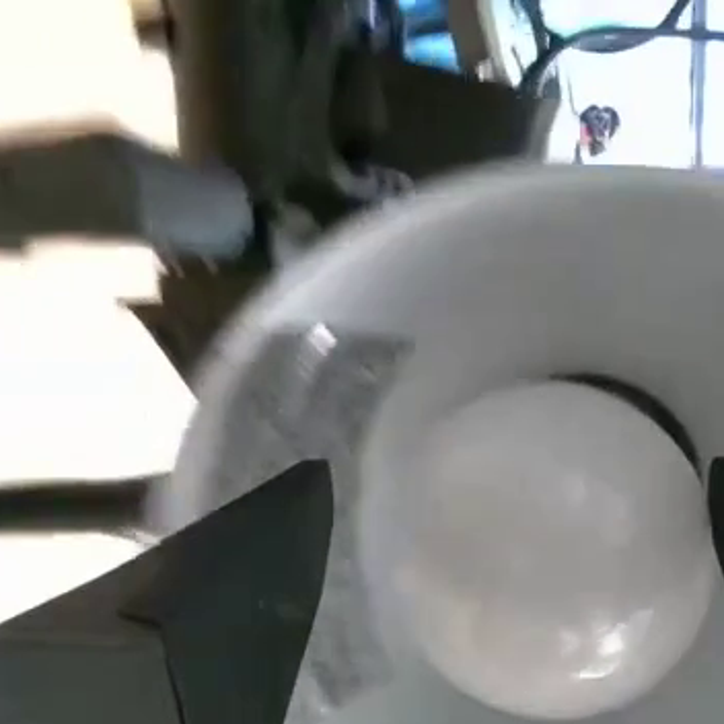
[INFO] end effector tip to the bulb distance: 0.9 in.
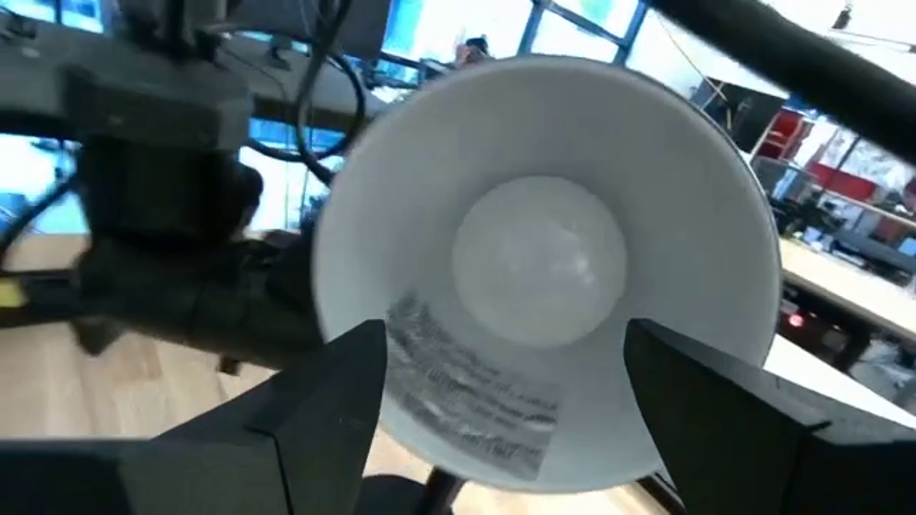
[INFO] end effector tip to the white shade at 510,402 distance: 2.5 in.
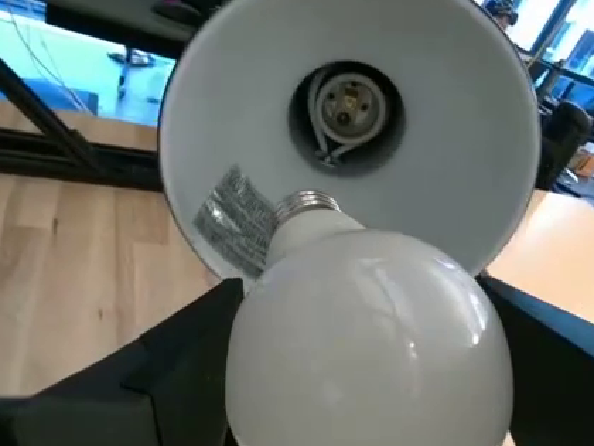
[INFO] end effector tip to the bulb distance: 1.5 in.
